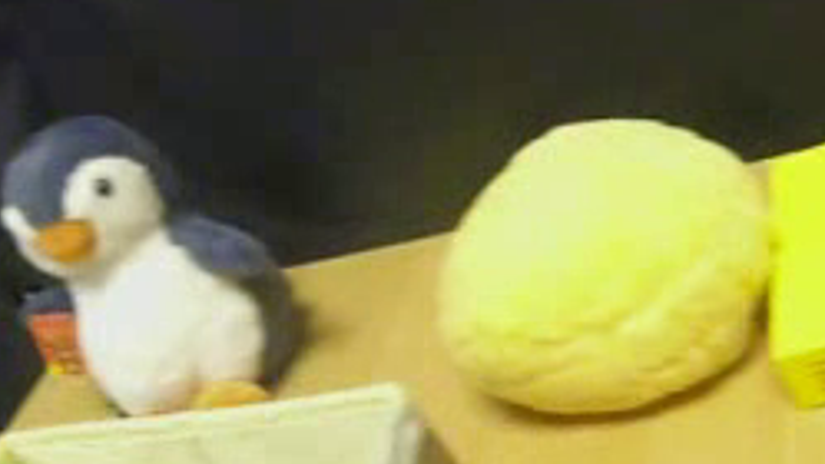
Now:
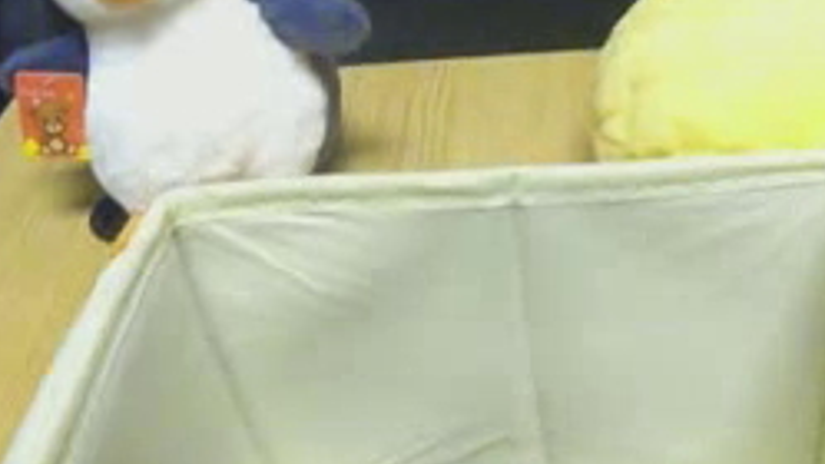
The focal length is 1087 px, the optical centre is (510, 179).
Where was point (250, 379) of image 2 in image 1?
out of view
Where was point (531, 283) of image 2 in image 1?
out of view
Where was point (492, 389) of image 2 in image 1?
out of view
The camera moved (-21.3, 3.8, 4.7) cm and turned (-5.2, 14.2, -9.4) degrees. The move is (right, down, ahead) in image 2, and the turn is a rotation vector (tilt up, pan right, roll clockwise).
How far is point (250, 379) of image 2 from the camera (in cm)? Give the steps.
Match in image 1: out of view, so can't triangulate
Estimated depth ≈ 32.8 cm
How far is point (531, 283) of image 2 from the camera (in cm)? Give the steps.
Match in image 1: out of view, so can't triangulate
Estimated depth ≈ 29.8 cm
